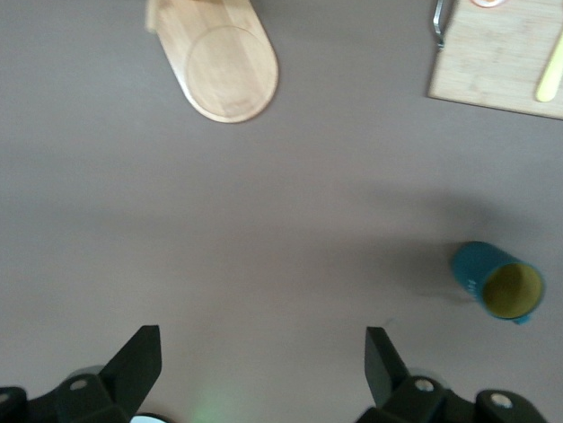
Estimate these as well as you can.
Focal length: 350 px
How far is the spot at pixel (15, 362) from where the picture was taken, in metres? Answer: About 0.621 metres
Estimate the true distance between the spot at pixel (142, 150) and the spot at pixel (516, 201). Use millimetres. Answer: About 567 millimetres
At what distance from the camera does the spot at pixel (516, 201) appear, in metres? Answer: About 0.512 metres
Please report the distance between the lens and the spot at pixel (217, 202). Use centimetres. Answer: About 53.7 centimetres
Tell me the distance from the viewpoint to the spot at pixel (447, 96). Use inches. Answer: About 18.6 inches
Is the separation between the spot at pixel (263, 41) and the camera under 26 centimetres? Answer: No
